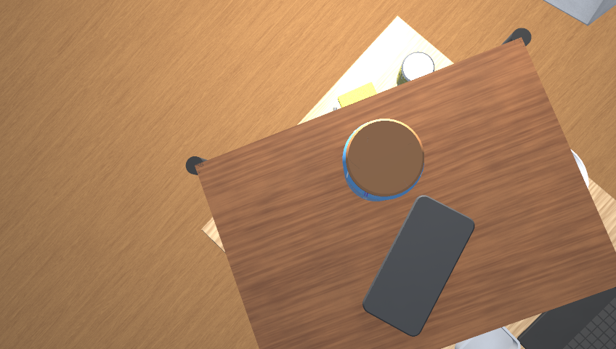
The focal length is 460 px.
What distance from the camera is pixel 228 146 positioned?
6.016ft

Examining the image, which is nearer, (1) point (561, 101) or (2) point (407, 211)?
(2) point (407, 211)

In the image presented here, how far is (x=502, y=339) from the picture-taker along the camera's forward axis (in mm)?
1069

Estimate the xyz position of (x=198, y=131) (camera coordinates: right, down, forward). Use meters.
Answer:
(-0.439, -0.171, 1.849)

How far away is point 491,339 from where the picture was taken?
1071mm

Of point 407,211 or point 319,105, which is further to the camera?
point 319,105

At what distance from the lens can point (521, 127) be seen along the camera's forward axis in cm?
51.3

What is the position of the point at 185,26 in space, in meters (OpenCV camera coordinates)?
(-0.501, -0.605, 1.884)

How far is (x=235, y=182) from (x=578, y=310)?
920mm

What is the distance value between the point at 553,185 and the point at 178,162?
1.558 metres

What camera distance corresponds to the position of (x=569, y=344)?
1.046 metres

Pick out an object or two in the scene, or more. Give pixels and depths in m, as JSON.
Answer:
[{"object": "jar", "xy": [383, 160], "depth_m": 0.388}, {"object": "can", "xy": [415, 67], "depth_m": 1.024}, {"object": "phone", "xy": [418, 265], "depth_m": 0.504}]

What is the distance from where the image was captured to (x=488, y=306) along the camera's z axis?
0.503 meters

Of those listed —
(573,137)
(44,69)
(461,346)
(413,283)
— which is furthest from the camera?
(44,69)

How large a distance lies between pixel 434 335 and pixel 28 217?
6.186ft

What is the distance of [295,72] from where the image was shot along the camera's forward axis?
72.06 inches

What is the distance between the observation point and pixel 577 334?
1.047 m

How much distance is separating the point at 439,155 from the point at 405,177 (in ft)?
0.496
